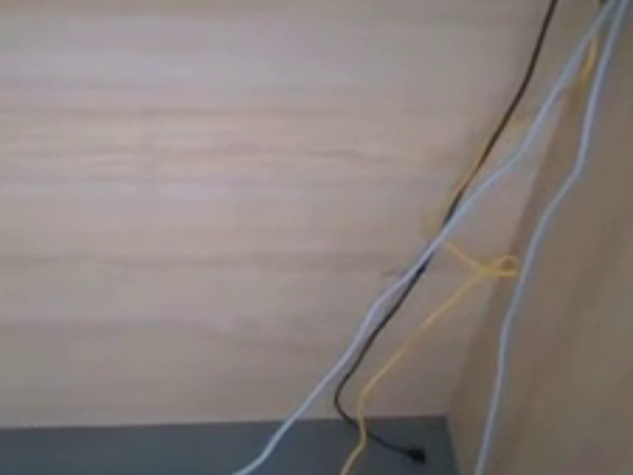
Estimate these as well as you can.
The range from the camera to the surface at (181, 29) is 34 in.
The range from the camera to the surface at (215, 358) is 47 in.
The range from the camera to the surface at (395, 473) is 50 in.
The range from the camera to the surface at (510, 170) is 40 in.
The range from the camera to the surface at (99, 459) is 49 in.
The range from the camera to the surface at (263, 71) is 36 in.
